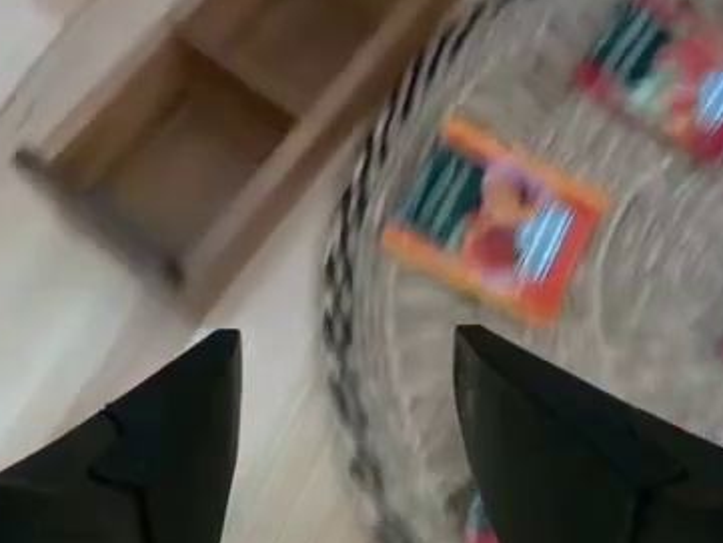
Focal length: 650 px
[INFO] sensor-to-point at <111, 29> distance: 29.2cm
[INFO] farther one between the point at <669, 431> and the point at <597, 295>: the point at <597, 295>
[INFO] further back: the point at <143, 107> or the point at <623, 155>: the point at <623, 155>
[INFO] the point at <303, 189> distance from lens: 27.6cm
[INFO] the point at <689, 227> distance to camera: 29.3cm
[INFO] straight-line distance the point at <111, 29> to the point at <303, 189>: 12.4cm
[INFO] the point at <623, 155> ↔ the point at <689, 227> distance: 4.1cm
